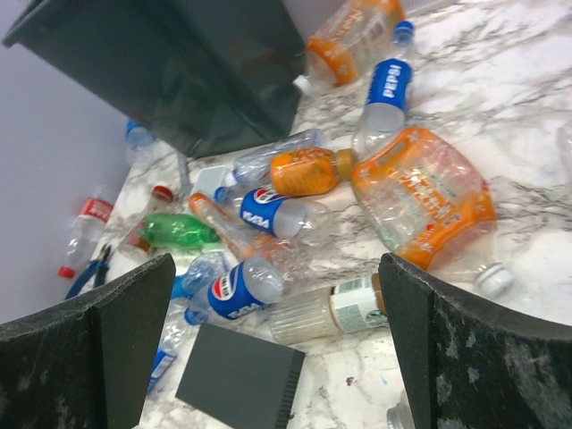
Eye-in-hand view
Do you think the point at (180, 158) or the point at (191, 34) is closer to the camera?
The point at (191, 34).
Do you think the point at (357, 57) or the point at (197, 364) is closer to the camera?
The point at (197, 364).
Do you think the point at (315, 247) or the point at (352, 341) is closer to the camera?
The point at (352, 341).
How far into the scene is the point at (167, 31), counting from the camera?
0.415 m.
